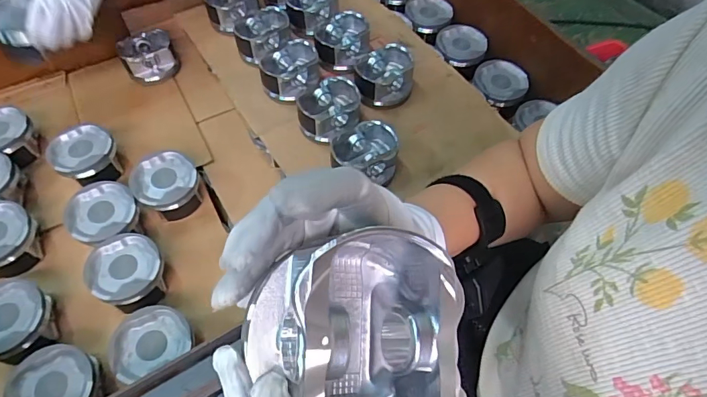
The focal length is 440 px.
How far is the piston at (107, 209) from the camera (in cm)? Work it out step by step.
Edge pixels: (63, 213), (139, 213)
Physical size ≈ 10.8 cm
Size in pixels = 139 − 63 = 76 px
Depth = focal length × physical size ÷ size in pixels = 440 × 10.8 ÷ 76 = 62.5 cm
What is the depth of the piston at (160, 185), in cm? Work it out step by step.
Edge pixels: (128, 184), (200, 184)
Physical size ≈ 10.7 cm
Size in pixels = 200 − 128 = 72 px
Depth = focal length × physical size ÷ size in pixels = 440 × 10.7 ÷ 72 = 65.4 cm
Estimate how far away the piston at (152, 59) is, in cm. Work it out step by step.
Edge pixels: (124, 65), (172, 44)
Physical size ≈ 9.9 cm
Size in pixels = √((172 − 124)² + (65 − 44)²) = 52 px
Depth = focal length × physical size ÷ size in pixels = 440 × 9.9 ÷ 52 = 83.8 cm
